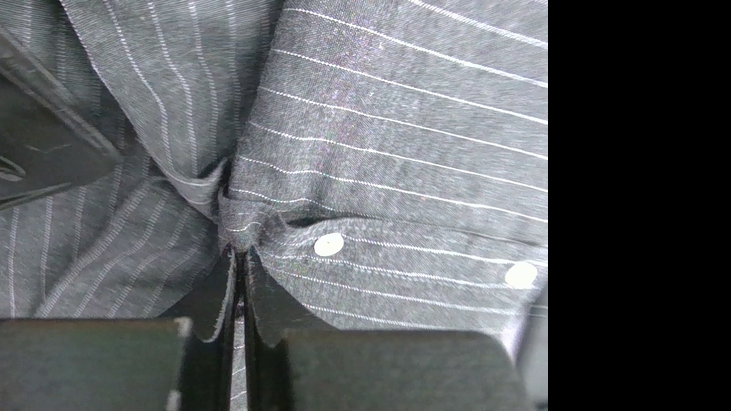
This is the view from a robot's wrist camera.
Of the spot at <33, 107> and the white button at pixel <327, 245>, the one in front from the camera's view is the spot at <33, 107>.
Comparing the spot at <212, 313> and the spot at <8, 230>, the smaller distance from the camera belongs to the spot at <212, 313>.
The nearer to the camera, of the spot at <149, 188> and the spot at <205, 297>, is the spot at <205, 297>.
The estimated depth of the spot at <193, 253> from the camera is 0.159 m.
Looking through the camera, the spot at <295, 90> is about 0.138 m away.
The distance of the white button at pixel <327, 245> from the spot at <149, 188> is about 0.079 m.
